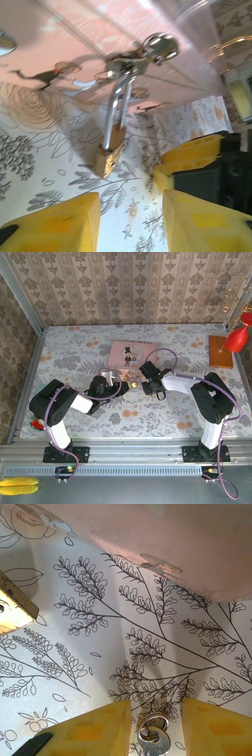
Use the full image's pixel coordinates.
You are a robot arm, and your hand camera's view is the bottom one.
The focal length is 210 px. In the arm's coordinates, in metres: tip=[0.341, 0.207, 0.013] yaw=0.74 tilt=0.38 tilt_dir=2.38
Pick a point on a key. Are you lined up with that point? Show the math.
Key: at (154, 742)
Where the gripper would land: (156, 706)
Offset right in the picture ≈ -0.002 m
Offset up in the picture ≈ -0.017 m
Picture right, in the arm's axes = (cos(yaw), sin(yaw)) = (cos(0.74), sin(0.74)) = (0.738, 0.674)
Picture up, in the arm's axes = (-sin(yaw), cos(yaw)) = (-0.674, 0.738)
Move = offset right * picture right + offset up * picture up = -0.002 * (0.738, 0.674) + (-0.017) * (-0.674, 0.738) = (0.010, -0.014) m
Target = tip + move = (0.341, 0.207) + (0.010, -0.014) = (0.351, 0.193) m
Distance to move = sqrt(0.010^2 + (-0.014)^2) = 0.017 m
Lined up (within 0.02 m)? 0.017 < 0.02, so yes
